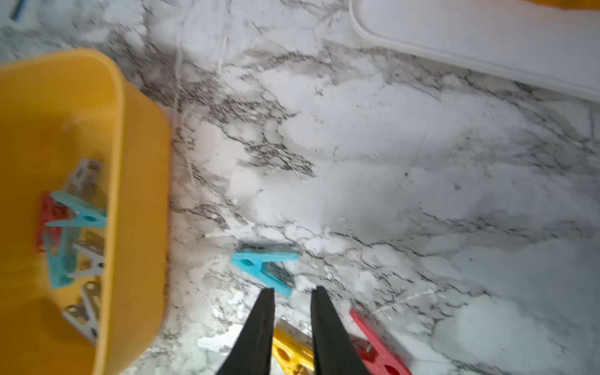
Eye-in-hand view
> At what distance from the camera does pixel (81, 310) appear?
Pixel (81, 310) sits about 194 mm away.
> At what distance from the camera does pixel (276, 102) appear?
Pixel (276, 102) sits about 199 mm away.
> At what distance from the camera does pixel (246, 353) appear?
Pixel (246, 353) sits about 61 mm away.
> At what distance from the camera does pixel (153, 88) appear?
Pixel (153, 88) sits about 225 mm away.
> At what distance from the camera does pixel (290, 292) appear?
Pixel (290, 292) sits about 168 mm away.
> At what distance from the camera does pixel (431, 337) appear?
Pixel (431, 337) sits about 152 mm away.
